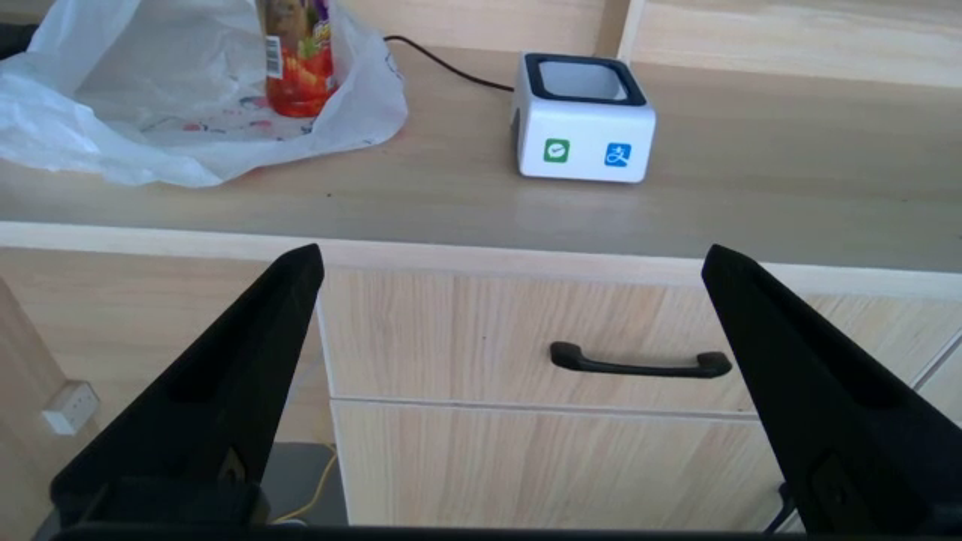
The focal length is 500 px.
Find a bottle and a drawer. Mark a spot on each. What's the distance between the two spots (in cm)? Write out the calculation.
Bottle: pixel (302, 84), depth ≈ 43.1 cm
Drawer: pixel (439, 337), depth ≈ 35.4 cm
Gap across the image ≈ 24.8 cm
Depth gap = 43.1 - 35.4 = 7.7 cm
Straight-line distance = √(gap across the image² + depth gap²) = √(24.8² + 7.7²) = 26.0 cm
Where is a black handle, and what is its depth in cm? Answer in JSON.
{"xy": [713, 367], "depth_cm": 36.0}
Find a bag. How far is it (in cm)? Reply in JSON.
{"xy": [136, 105], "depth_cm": 41.9}
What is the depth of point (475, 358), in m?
0.367
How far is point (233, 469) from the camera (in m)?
0.080
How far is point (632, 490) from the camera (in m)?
0.480
